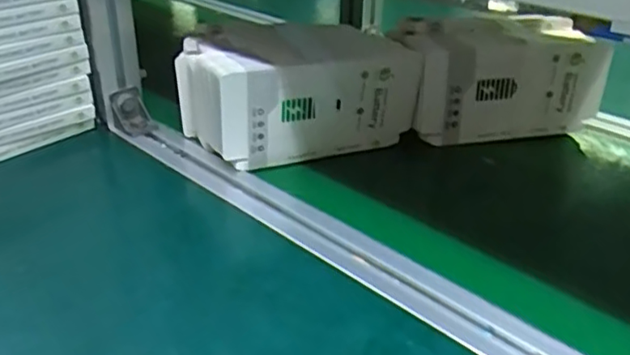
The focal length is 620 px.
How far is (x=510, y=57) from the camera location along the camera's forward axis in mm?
536

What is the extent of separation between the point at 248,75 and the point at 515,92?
24.3 centimetres

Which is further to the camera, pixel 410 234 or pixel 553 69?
pixel 553 69

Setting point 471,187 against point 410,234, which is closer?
point 410,234

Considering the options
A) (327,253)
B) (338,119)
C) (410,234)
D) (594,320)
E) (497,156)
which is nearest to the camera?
(594,320)

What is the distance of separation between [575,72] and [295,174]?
26.6 centimetres

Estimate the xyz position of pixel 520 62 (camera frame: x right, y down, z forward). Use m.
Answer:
(0.179, -0.101, 0.538)

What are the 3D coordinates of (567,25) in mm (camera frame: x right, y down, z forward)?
(240, -144, 587)

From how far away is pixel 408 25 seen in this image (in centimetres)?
58.1

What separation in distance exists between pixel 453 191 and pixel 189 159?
244 millimetres

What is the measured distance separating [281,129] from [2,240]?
0.24 m

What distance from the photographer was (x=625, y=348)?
35.2cm

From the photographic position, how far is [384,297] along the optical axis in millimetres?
374

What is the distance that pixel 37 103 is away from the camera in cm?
52.8

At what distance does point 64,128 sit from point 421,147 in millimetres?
323

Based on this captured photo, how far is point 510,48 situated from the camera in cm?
53.4

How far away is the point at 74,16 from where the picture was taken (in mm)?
532

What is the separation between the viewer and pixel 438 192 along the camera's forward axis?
0.58 meters

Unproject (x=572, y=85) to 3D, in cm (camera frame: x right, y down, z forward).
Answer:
(23.1, -8.2, 55.3)

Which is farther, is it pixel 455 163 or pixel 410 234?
pixel 455 163

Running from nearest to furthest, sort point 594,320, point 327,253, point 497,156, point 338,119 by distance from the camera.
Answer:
point 594,320 → point 327,253 → point 338,119 → point 497,156

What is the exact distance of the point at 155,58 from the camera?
0.85 m

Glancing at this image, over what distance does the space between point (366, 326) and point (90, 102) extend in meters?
0.35
